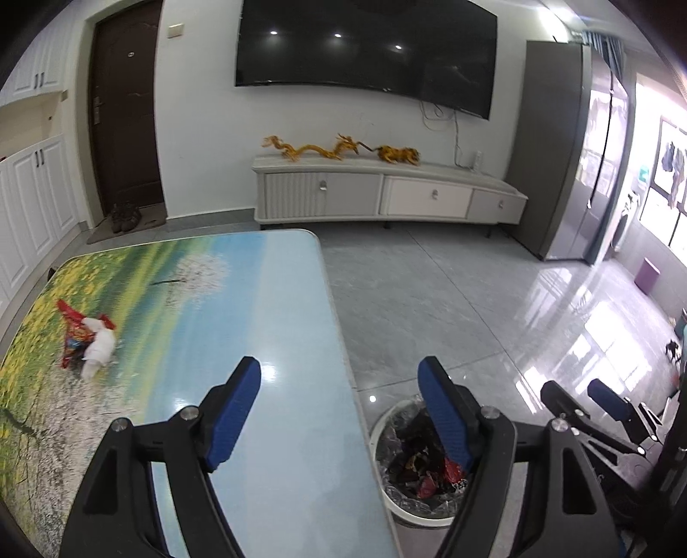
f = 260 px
How far off is point (x=294, y=368) from whoever took this picture, in m? Leave out the unit. -> 0.239
Which one is farther, camera-wise: point (x=411, y=426) or the table at (x=275, y=326)? -> point (x=411, y=426)
Roughly how far is the table at (x=275, y=326) from point (x=170, y=149) in the actual scene, in m? Leave out the unit. -> 1.461
How far is it from point (x=497, y=277) over to point (x=486, y=112), in m? Leave out the unit. -> 1.113
How far into the scene is point (x=486, y=112), counting from the camera, in m? Leave out the unit. -> 1.249
Could you estimate how far point (x=170, y=149) is from the camera, in m? Leave out the unit. -> 1.098
